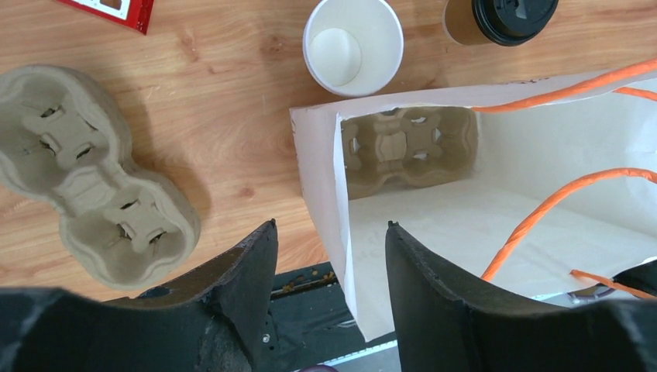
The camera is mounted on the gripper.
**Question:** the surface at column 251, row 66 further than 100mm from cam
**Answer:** yes

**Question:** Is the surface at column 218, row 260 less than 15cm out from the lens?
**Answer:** yes

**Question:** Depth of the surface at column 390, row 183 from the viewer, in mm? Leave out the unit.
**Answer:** 400

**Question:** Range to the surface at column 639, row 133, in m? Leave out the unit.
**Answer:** 0.213

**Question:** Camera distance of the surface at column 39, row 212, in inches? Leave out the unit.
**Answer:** 14.2

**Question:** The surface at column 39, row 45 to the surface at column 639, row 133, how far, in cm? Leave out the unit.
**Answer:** 51.1

